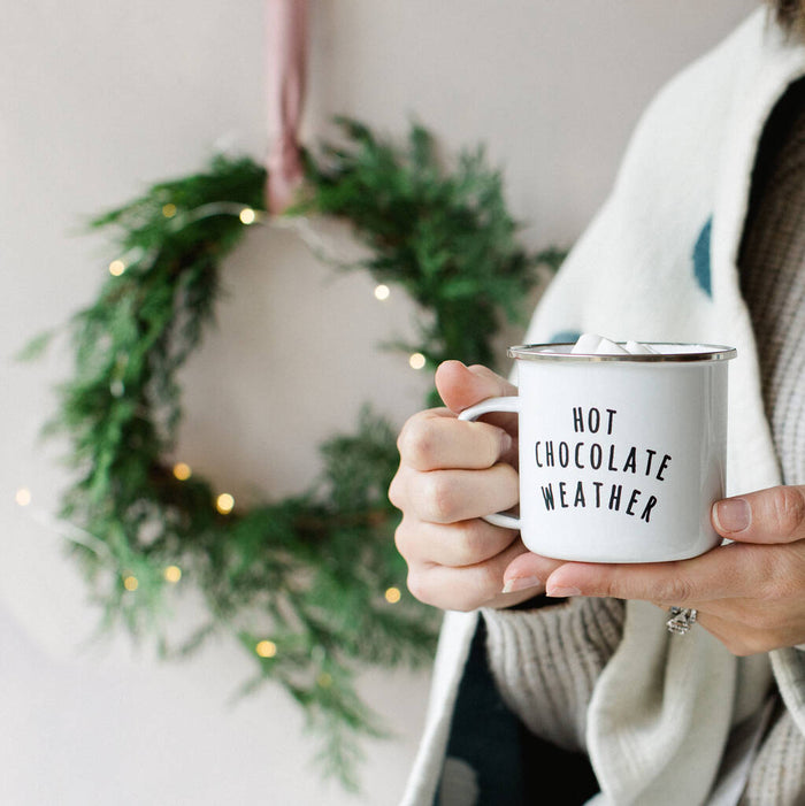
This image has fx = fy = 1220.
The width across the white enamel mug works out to 8.5cm.
